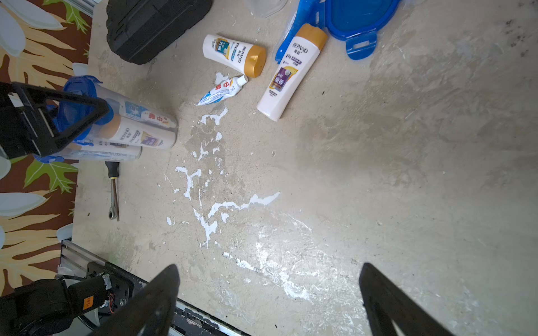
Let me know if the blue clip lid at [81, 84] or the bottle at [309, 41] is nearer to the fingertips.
The bottle
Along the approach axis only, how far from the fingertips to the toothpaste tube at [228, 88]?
About 0.271 m
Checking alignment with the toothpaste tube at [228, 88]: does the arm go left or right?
Left
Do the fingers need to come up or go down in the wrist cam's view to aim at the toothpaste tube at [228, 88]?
Up
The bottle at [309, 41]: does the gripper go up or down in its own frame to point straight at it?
Up
